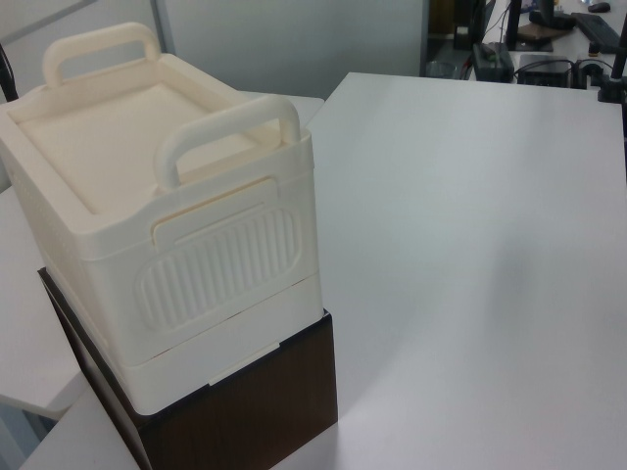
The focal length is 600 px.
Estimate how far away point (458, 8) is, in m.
0.918
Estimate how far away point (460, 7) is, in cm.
91.6
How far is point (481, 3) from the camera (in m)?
1.012
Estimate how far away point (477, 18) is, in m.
1.026
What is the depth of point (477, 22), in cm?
102.9
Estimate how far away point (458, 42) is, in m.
0.963
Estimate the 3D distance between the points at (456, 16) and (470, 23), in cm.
3.0
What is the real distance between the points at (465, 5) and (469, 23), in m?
0.028
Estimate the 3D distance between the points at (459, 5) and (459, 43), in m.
0.066
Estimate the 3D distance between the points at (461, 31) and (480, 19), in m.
0.096
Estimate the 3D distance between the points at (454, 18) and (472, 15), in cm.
3.6
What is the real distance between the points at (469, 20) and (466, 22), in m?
0.010
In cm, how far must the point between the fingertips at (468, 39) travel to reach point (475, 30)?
4.4
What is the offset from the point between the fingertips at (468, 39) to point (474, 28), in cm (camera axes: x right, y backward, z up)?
1.8, -2.9, 2.8
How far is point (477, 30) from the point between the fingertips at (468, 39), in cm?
4.4
